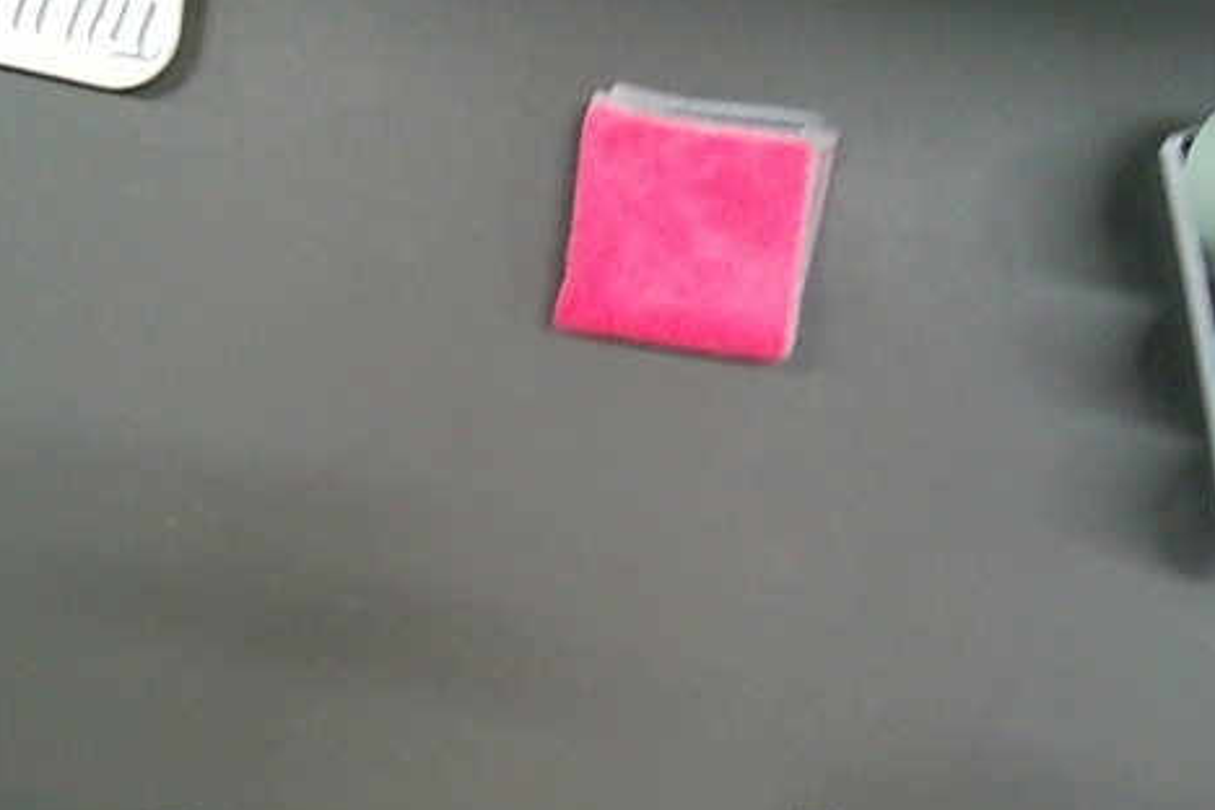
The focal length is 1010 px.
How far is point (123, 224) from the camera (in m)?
0.533
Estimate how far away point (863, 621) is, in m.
0.549
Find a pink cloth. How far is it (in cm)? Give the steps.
Pixel: (694, 229)
Edges: (575, 211), (808, 253)
Size in pixels = √((808 - 575)² + (253 - 211)²) = 237 px
True size ≈ 11.7 cm
Depth = focal length × true size / size in pixels = 1010 × 11.7 / 237 = 49.9 cm
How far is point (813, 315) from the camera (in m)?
0.515
